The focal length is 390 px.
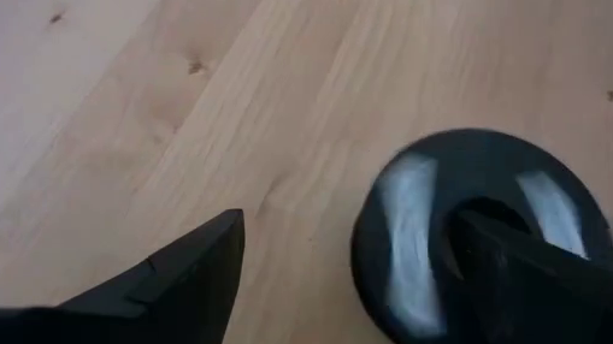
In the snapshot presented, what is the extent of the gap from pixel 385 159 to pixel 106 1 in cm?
14.9

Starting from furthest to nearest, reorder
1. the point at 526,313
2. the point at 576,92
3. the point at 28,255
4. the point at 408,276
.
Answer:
1. the point at 576,92
2. the point at 28,255
3. the point at 408,276
4. the point at 526,313

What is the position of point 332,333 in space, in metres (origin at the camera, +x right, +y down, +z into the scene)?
(0.009, 0.053, 0.129)

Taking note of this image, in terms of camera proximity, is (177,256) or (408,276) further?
(408,276)

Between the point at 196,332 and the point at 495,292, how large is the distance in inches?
2.49

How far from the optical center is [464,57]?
168 mm

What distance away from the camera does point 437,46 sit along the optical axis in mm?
170

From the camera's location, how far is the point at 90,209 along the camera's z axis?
14.5 cm

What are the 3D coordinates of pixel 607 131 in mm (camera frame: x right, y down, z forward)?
(123, -16, 154)

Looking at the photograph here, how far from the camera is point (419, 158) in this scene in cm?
11.2

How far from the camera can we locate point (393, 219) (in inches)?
4.17

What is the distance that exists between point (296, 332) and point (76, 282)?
3.06 inches

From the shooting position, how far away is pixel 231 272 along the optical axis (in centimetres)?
9.5

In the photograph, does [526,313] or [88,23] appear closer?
[526,313]

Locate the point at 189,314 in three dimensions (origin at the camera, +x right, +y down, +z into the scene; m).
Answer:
(-0.021, 0.026, 0.072)

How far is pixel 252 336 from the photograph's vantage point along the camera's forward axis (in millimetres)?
129

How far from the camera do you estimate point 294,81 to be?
0.164 metres

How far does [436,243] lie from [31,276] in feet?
0.443

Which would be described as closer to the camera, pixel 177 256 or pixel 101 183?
pixel 177 256

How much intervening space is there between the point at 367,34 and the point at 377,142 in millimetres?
54

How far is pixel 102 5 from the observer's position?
0.593 feet

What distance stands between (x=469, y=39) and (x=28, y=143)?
191 millimetres

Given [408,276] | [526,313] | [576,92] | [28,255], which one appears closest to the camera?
[526,313]
